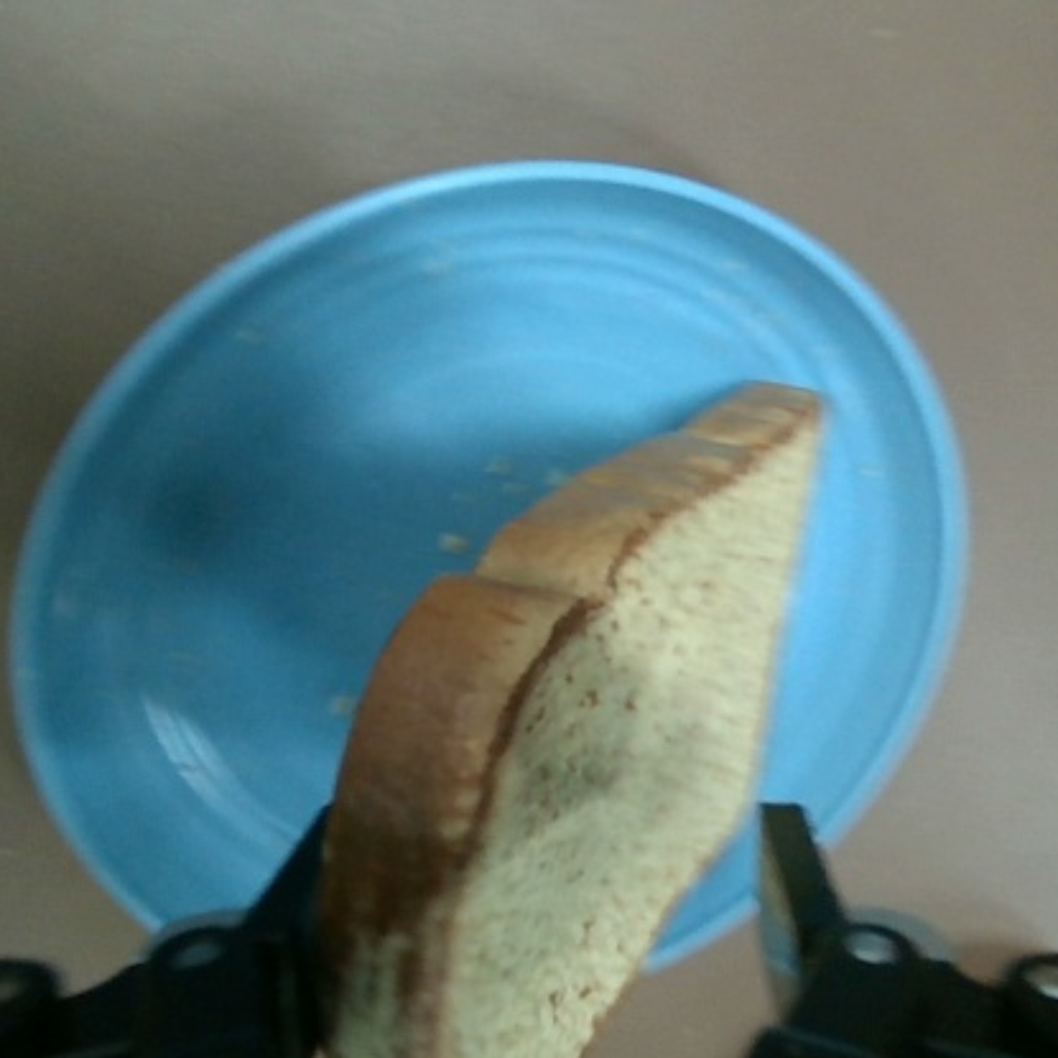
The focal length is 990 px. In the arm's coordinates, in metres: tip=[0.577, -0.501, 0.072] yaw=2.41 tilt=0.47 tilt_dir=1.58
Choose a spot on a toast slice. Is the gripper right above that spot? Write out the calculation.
Toast slice: at (551, 763)
Spot straight below the gripper: (563, 848)
Error right in the picture ≈ -0.008 m
Error up in the picture ≈ 0.044 m
Picture right, in the arm's axes = (cos(yaw), sin(yaw)) = (cos(2.41), sin(2.41)) = (-0.744, 0.668)
Picture up, in the arm's axes = (-sin(yaw), cos(yaw)) = (-0.668, -0.744)
Move = error right · picture right + error up · picture up = -0.008 · (-0.744, 0.668) + 0.044 · (-0.668, -0.744) = (-0.023, -0.038) m
Goal = tip + move = (0.577, -0.501) + (-0.023, -0.038) = (0.554, -0.539) m
Length of the move = √((-0.023)² + (-0.038)²) = 0.044 m
Lined up (within 0.02 m)? 0.044 ≥ 0.02, so no
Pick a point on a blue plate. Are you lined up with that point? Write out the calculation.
Blue plate: at (319, 437)
Spot straight below the gripper: (563, 848)
Error right in the picture ≈ -0.028 m
Error up in the picture ≈ 0.050 m
Picture right, in the arm's axes = (cos(yaw), sin(yaw)) = (cos(2.41), sin(2.41)) = (-0.744, 0.668)
Picture up, in the arm's axes = (-sin(yaw), cos(yaw)) = (-0.668, -0.744)
Move = error right · picture right + error up · picture up = -0.028 · (-0.744, 0.668) + 0.050 · (-0.668, -0.744) = (-0.013, -0.056) m
Goal = tip + move = (0.577, -0.501) + (-0.013, -0.056) = (0.564, -0.557) m
Length of the move = √((-0.013)² + (-0.056)²) = 0.057 m
Lined up (within 0.02 m)? 0.057 ≥ 0.02, so no
